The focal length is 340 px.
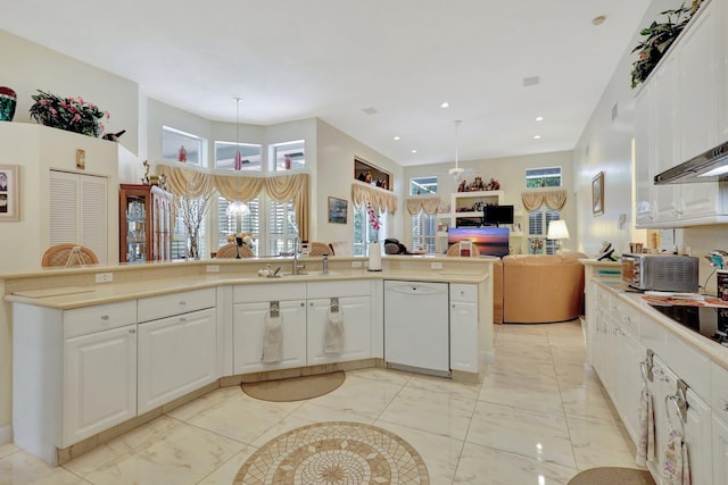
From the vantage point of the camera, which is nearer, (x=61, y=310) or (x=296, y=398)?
(x=61, y=310)

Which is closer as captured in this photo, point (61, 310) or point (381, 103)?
point (61, 310)

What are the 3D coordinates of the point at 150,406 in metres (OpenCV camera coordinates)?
(-1.44, 1.11, 2.31)

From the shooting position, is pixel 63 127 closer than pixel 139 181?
Yes

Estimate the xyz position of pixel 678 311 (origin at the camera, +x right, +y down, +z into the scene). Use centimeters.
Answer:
(148, 33, 161)

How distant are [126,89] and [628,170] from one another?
258 inches

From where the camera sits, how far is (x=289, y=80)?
15.9 ft

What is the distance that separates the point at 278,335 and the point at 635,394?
2506 mm

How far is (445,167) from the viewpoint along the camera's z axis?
10.2 meters

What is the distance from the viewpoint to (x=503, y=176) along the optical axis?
9398 mm

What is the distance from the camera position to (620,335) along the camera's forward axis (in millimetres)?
2172

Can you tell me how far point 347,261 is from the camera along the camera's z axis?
380cm

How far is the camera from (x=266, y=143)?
693cm

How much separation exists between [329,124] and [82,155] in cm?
401

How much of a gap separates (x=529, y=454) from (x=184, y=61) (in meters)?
5.34

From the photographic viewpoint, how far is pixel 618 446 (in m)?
2.08

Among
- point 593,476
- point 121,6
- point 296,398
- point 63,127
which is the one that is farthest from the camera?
point 63,127

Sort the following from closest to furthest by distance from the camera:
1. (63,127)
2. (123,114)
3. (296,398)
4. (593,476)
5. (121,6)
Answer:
(593,476) → (296,398) → (121,6) → (63,127) → (123,114)

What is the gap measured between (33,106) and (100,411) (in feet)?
12.0

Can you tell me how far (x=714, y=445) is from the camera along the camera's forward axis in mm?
1110

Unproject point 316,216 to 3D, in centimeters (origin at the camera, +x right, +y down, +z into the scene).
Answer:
(-90, -50, 650)

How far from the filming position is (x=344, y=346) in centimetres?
320

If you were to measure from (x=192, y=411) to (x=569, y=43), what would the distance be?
5.22 metres
